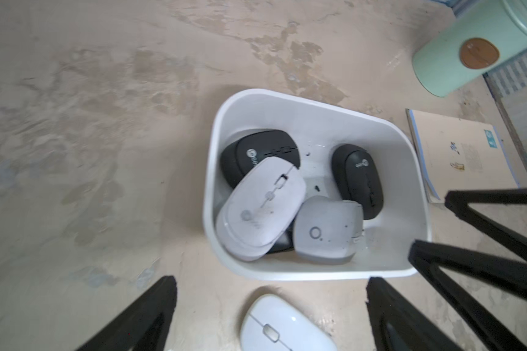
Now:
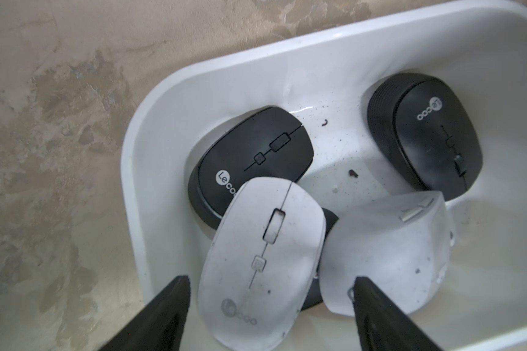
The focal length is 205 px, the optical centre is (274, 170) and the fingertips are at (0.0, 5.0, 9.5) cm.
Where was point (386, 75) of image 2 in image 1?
[344, 143]
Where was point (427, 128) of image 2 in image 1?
[360, 173]
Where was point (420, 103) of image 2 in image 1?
[358, 159]
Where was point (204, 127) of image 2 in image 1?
[243, 126]
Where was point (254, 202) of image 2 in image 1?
[272, 167]
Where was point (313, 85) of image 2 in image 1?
[308, 131]
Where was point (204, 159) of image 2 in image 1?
[241, 141]
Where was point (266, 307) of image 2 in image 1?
[268, 221]
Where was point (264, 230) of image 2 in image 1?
[275, 181]
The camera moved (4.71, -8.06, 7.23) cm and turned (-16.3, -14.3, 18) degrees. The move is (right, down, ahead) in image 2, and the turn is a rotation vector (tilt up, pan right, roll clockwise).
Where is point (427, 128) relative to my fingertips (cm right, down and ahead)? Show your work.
Same point in image 1: (360, 173)
Lens distortion: small
Corrected for the turn = (360, 173) rotated by (16.3, 14.3, -18) degrees = (422, 67)
Disparity in y = 67 − 128 = -61 px
Pixels from centre = 67 − 170 = -103 px
Depth = (focal length × move down − pixels from centre × move ahead) / disparity = (205 × (-8.06) − (-103) × 7.23) / (-61) = (-1652.3 − (-744.69)) / (-61) = -907.61 / (-61) = 14.9 cm
Right of the camera ≈ 11.2 cm
Down from the camera ≈ -2.8 cm
From the fingertips = (right, down, depth) − fingertips = (11.2, -2.8, 14.9) − (0.0, 5.0, 9.5) = (11.2, -7.8, 5.4) cm
Between the fingers? no
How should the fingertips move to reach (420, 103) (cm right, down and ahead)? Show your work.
Same point in image 1: (358, 159)
Lens distortion: small
Corrected for the turn = (358, 159) rotated by (16.3, 14.3, -18) degrees = (416, 50)
Disparity in y = 50 − 103 = -53 px
Pixels from centre = 50 − 170 = -120 px
Depth = (focal length × move down − pixels from centre × move ahead) / disparity = (205 × (-8.06) − (-120) × 7.23) / (-53) = (-1652.3 − (-867.6)) / (-53) = -784.7 / (-53) = 14.8 cm
Right of the camera ≈ 10.6 cm
Down from the camera ≈ -4.6 cm
From the fingertips = (right, down, depth) − fingertips = (10.6, -4.6, 14.8) − (0.0, 5.0, 9.5) = (10.6, -9.6, 5.3) cm
Between the fingers? no
